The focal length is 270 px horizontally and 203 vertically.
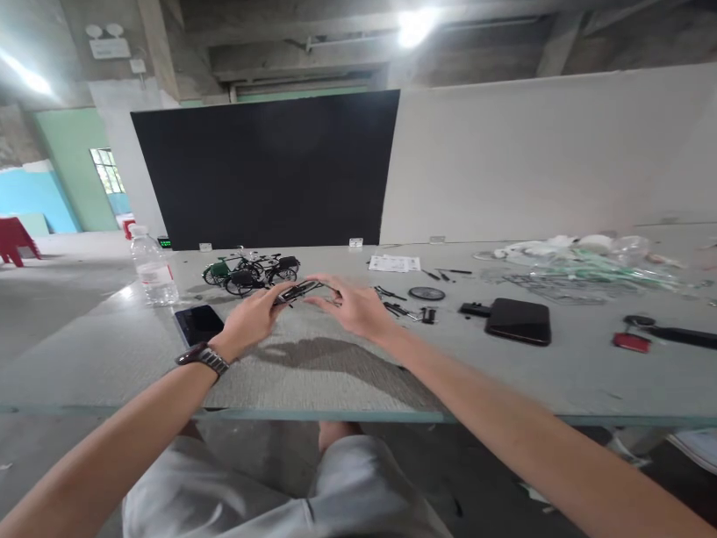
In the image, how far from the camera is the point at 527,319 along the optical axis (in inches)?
22.76

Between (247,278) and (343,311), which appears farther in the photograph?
(247,278)

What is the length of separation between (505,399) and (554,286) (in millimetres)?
523

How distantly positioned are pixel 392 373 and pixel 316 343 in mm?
118

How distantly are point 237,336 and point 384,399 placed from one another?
0.21 meters

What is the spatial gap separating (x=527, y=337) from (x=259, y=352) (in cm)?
41.7

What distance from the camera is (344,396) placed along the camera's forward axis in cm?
33.4

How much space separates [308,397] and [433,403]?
143 millimetres

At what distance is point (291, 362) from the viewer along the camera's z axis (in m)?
0.38

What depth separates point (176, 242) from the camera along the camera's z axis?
34.68 inches

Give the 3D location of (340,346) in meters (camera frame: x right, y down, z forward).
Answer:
(-0.028, 0.159, 0.432)

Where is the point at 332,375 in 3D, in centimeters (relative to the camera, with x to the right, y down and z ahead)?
(-3.3, 18.9, 36.6)

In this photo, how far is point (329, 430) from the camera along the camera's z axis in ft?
2.33

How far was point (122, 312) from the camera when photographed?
1.479 feet

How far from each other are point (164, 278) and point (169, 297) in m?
0.07

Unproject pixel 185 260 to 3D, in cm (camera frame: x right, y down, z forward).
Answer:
(-57.8, -4.1, 81.1)

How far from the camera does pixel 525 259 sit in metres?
0.94

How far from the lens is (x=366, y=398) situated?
33.7cm

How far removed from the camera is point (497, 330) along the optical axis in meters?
0.54
